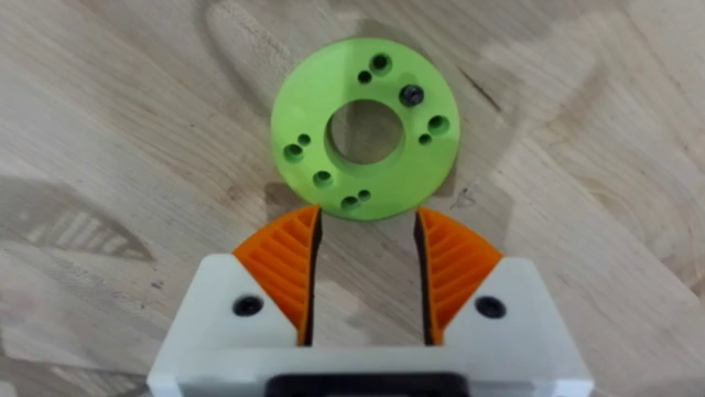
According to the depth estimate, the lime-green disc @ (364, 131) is twenty-one centimetres from the camera.
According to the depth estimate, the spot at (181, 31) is nineteen centimetres from the camera.
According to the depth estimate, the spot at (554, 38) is nineteen centimetres from the camera.
